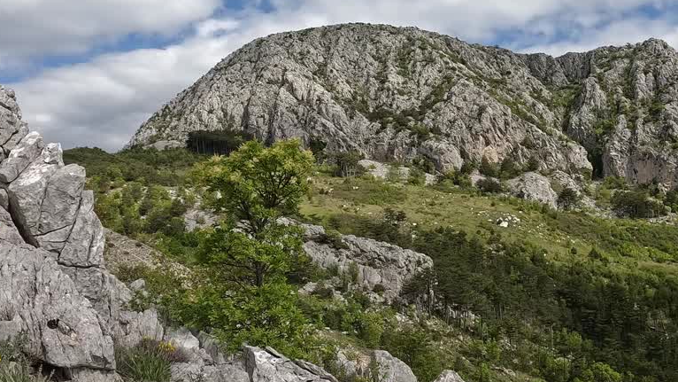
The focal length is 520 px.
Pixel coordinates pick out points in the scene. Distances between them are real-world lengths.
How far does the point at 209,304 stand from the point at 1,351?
7.66 metres

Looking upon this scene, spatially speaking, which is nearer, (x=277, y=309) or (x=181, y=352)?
(x=181, y=352)

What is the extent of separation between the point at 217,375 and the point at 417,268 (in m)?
30.5

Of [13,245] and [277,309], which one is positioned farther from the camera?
[277,309]

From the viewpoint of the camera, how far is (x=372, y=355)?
1821 cm

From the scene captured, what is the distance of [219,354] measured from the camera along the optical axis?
14.7 metres

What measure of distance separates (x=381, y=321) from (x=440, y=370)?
757 centimetres

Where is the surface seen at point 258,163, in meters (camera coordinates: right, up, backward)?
(-2.94, 1.03, -19.28)

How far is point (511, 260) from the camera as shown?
153ft

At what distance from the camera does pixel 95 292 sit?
14166 mm

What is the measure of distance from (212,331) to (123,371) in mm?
4682

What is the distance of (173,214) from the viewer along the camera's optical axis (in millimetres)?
44860

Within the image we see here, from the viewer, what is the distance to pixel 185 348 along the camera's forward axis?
14.0m

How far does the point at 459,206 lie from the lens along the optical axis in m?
65.2

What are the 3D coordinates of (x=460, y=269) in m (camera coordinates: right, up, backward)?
(9.55, -6.11, -41.61)

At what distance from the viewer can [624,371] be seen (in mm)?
33188

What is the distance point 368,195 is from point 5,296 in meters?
55.5

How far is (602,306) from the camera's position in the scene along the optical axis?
39578 mm

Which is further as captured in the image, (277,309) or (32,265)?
(277,309)

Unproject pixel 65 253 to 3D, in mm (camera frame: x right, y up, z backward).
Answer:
(-7378, -1654, -14372)

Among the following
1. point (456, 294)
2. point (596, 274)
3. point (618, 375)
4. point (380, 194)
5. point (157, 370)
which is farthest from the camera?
point (380, 194)

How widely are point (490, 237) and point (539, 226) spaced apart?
440 inches

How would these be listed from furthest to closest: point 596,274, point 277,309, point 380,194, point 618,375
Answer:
point 380,194
point 596,274
point 618,375
point 277,309
